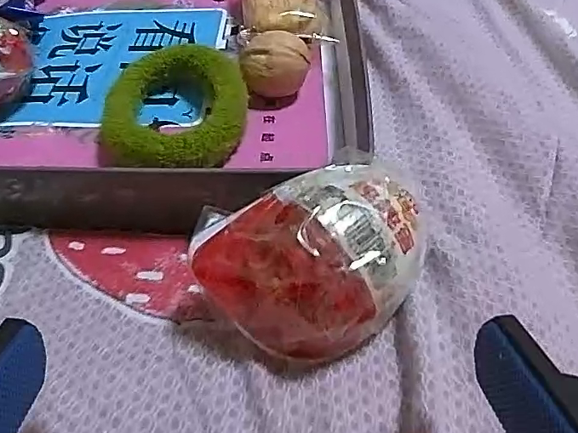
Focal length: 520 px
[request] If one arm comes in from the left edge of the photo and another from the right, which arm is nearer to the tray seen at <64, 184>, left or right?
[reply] left
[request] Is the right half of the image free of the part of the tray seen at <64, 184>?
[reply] yes
